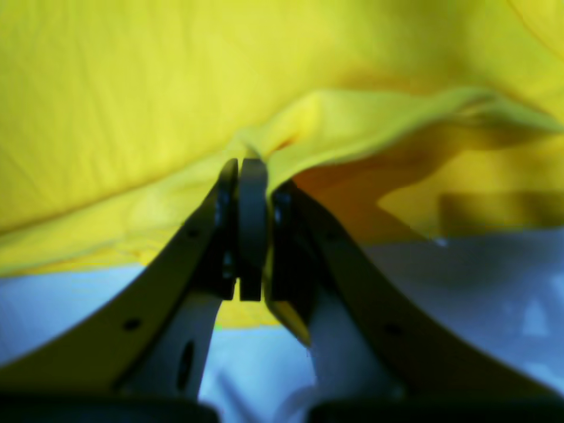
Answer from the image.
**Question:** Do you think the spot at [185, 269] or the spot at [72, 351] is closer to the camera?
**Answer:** The spot at [72, 351]

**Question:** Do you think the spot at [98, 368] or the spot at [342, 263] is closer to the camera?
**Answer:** The spot at [98, 368]

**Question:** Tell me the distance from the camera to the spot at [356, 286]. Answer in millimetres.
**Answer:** Approximately 68 mm

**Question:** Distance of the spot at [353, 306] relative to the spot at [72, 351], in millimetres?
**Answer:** Approximately 50 mm

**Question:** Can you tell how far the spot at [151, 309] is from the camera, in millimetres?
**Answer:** Approximately 60 mm

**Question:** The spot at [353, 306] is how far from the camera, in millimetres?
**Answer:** Approximately 63 mm

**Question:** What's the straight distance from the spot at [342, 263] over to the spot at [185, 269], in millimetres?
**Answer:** Approximately 36 mm

